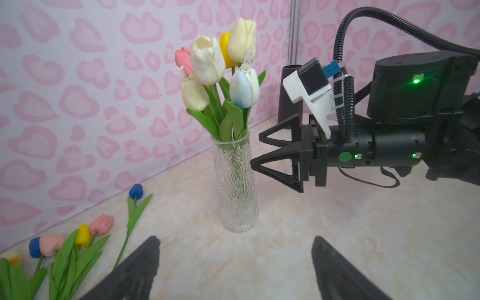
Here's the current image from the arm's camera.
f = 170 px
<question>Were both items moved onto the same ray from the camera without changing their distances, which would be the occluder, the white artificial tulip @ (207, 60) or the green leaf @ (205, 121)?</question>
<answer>the white artificial tulip</answer>
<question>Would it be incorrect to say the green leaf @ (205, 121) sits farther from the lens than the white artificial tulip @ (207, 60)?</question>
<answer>no</answer>
